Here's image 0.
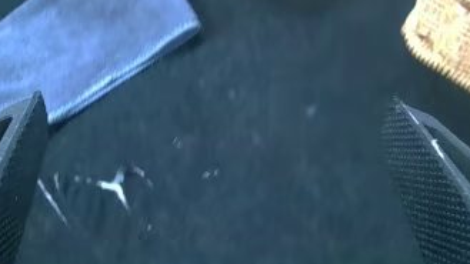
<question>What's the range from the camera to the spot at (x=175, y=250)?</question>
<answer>27.1 centimetres.</answer>
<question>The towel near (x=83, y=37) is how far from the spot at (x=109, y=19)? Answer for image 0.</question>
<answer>2.3 centimetres.</answer>
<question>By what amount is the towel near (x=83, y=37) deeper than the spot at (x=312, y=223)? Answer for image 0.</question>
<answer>5.9 centimetres.</answer>
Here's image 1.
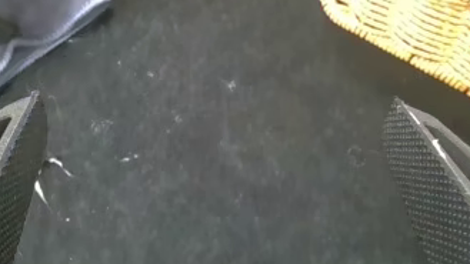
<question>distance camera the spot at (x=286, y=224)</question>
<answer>23.8 centimetres.</answer>
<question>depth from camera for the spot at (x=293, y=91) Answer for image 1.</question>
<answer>26.8 centimetres.</answer>
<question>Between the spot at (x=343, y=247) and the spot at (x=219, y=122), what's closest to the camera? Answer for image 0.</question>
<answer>The spot at (x=343, y=247).</answer>
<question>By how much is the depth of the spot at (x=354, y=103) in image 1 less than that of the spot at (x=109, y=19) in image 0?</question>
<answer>6.3 centimetres.</answer>
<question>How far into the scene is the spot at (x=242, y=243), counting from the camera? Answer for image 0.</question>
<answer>26.6 centimetres.</answer>
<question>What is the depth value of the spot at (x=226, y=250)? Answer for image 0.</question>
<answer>26.6 centimetres.</answer>
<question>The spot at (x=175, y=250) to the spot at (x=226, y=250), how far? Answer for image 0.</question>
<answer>3.1 centimetres.</answer>
